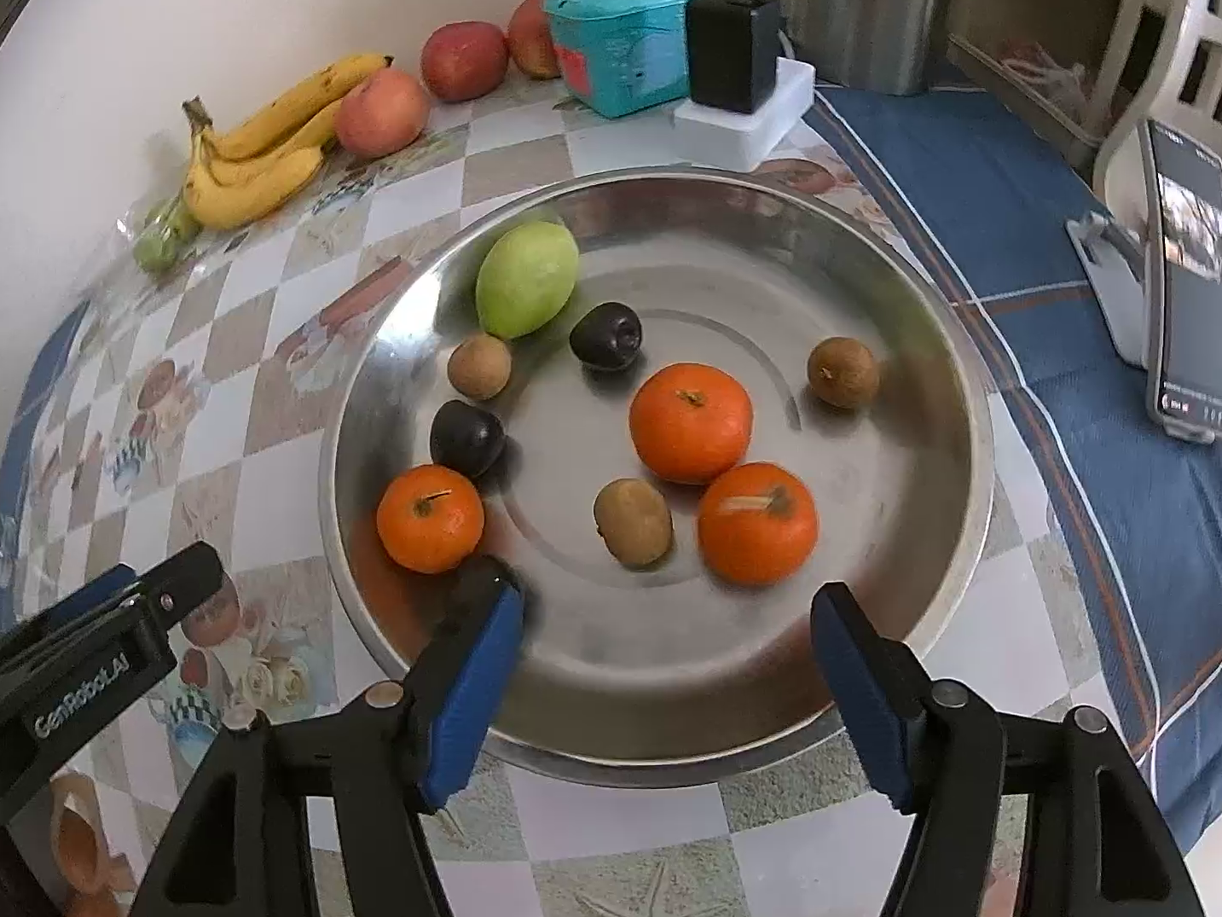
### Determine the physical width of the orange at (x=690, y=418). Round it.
approximately 4 centimetres

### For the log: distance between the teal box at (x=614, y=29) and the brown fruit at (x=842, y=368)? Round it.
approximately 24 centimetres

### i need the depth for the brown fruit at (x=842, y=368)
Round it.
approximately 17 centimetres

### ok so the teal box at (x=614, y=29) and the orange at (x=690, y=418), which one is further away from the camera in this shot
the teal box

